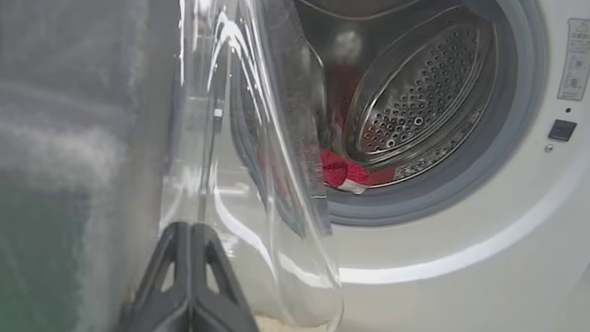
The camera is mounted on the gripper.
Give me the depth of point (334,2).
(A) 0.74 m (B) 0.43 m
(A)

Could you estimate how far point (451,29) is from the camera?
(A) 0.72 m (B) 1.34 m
(A)

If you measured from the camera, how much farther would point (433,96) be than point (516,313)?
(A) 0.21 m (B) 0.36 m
(A)

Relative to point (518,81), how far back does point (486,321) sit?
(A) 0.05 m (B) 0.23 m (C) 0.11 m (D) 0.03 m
(C)

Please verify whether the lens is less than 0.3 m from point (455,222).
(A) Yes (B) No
(B)

